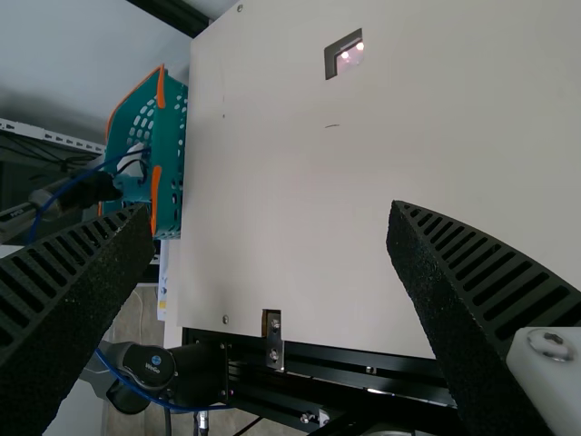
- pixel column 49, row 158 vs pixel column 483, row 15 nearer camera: Pixel column 483, row 15.
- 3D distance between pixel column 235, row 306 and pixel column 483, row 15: 494 mm.
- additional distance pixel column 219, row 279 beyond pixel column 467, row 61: 239 mm.
